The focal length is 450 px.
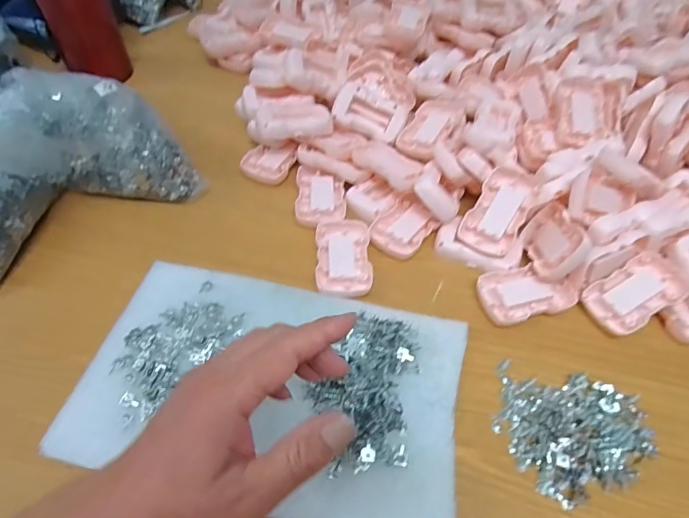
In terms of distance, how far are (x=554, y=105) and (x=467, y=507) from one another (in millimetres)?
455

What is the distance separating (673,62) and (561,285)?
0.404 metres

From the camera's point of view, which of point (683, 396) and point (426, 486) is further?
point (683, 396)

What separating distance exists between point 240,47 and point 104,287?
16.76 inches

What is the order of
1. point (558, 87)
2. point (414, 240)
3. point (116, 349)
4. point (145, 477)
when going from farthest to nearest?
point (558, 87)
point (414, 240)
point (116, 349)
point (145, 477)

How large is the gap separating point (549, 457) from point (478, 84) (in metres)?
0.492

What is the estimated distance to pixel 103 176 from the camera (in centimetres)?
49.4

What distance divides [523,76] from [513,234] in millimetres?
252

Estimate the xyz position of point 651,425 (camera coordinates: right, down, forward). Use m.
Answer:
(0.261, 0.141, 0.379)

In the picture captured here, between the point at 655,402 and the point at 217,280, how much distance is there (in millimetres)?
408

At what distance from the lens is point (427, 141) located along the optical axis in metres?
0.520

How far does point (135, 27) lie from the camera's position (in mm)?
754

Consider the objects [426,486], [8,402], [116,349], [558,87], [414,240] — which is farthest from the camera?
[8,402]

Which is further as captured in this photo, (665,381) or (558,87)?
(558,87)

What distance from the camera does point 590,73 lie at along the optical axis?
0.560 metres

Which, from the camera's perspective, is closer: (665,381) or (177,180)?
(665,381)

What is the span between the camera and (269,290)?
1.372 feet

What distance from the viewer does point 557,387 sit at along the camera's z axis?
384mm

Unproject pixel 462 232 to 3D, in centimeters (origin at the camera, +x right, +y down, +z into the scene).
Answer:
(12.4, -2.8, 46.8)

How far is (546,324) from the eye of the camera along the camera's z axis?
0.420 meters

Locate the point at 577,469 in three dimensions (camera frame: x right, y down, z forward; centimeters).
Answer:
(17.8, 16.1, 34.2)

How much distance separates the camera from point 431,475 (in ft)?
1.087

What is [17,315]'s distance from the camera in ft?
1.873
